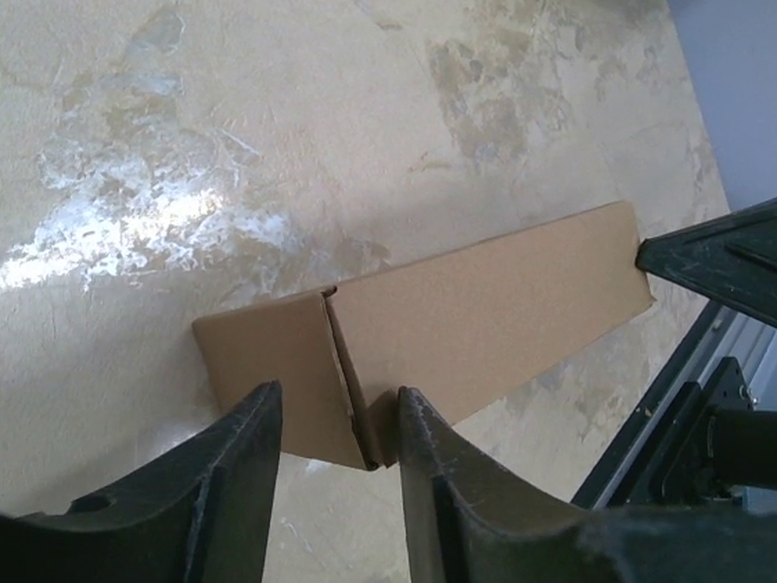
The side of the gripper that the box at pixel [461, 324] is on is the right.
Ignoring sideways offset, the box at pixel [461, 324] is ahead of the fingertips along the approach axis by 1.1 inches.
